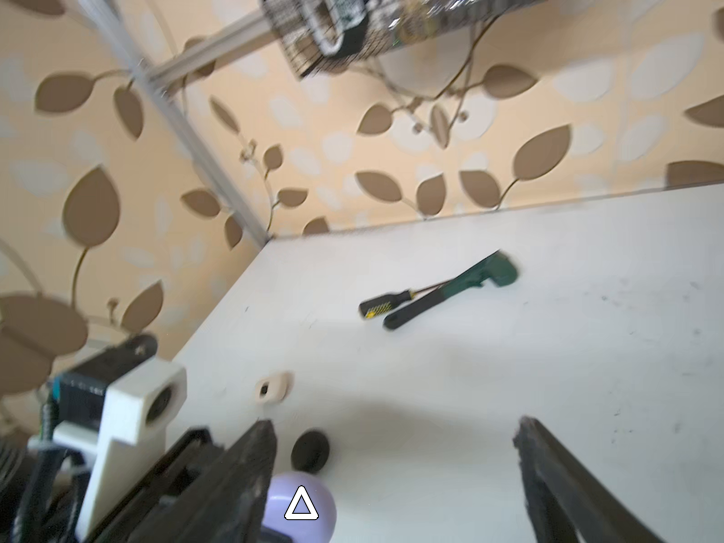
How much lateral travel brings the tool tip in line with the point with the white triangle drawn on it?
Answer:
left: 54 millimeters
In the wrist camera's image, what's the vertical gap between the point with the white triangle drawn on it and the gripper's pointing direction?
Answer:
down: 107 millimeters
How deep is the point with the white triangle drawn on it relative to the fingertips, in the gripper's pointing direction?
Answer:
approximately 38 millimeters
